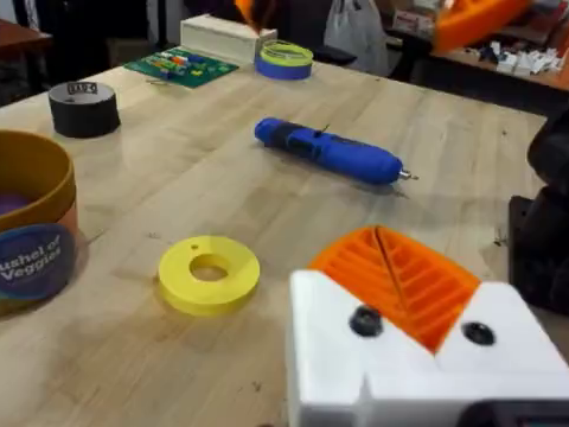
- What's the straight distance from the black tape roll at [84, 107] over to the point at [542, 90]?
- Looks like 179.8cm.
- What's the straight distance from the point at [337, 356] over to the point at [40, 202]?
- Looks like 27.1cm.
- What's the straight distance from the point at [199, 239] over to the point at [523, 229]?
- Looks like 34.5cm.
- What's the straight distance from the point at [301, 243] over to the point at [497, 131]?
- Looks like 51.7cm.
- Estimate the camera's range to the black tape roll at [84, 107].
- 56.2cm.
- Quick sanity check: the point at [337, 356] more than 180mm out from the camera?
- no
